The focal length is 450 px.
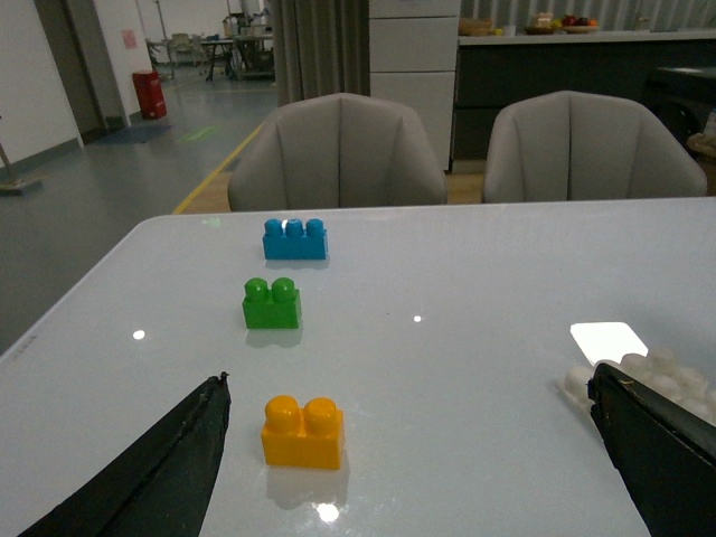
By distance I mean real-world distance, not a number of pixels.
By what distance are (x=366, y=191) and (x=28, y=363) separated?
0.727 m

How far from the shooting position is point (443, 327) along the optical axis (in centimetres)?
54.3

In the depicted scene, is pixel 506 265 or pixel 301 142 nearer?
pixel 506 265

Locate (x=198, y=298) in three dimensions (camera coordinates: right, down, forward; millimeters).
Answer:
(-221, 32, 619)

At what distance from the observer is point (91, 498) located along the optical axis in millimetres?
65

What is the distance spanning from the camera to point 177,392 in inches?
18.02

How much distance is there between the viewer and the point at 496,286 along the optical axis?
0.623m

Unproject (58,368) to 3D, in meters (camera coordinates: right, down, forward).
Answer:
(-0.338, 0.106, 0.499)

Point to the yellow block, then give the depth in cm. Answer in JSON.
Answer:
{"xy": [303, 431], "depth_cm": 35.7}

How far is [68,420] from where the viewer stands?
17.06 inches

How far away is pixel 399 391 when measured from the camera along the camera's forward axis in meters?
0.450

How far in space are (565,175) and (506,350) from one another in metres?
0.708

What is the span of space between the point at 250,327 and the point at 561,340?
366 mm

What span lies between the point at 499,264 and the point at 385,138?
1.465 ft

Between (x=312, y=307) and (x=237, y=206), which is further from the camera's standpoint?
(x=237, y=206)

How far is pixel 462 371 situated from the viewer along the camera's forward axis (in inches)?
18.56

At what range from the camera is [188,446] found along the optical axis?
0.261ft

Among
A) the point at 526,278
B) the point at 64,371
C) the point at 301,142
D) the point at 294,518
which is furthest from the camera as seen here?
the point at 301,142
